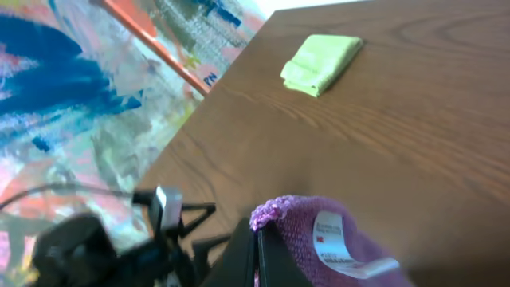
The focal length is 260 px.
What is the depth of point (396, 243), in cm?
32.0
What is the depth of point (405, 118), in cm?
39.9
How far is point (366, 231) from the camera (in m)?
0.350
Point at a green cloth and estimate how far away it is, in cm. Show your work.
Pixel: (327, 52)
Opposite edges: (295, 89), (340, 36)
Apparent span = √((340 − 295)² + (89 − 36)²) = 70 px
True span ≈ 14.4 cm
Distance from the camera = focal length × true span / apparent span = 260 × 14.4 / 70 = 53.5 cm
